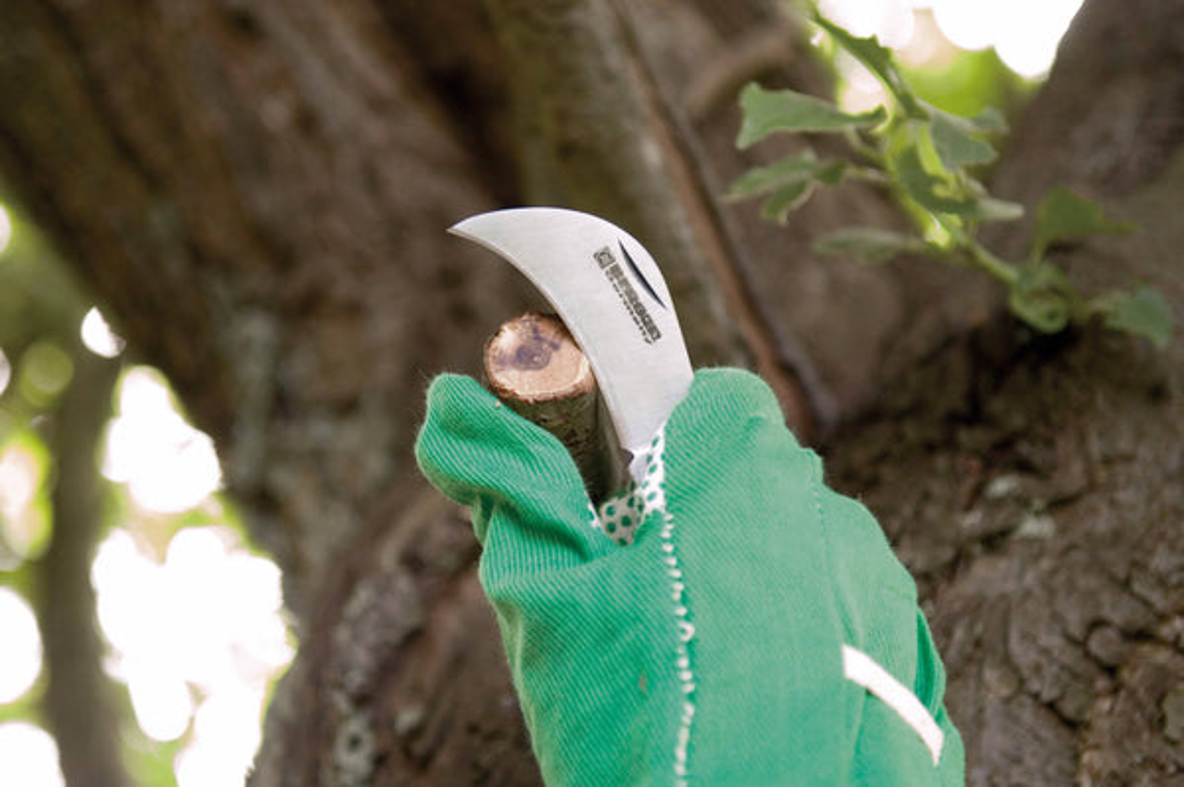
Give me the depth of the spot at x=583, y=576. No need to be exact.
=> 354 mm
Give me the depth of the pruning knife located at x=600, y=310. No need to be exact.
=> 381 mm
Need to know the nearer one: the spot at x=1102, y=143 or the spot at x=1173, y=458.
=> The spot at x=1173, y=458
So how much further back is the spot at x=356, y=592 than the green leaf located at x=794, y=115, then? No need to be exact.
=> 133 mm
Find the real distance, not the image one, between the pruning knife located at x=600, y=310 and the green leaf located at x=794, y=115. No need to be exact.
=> 131 mm
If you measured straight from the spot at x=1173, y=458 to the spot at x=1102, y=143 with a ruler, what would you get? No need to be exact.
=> 194 mm
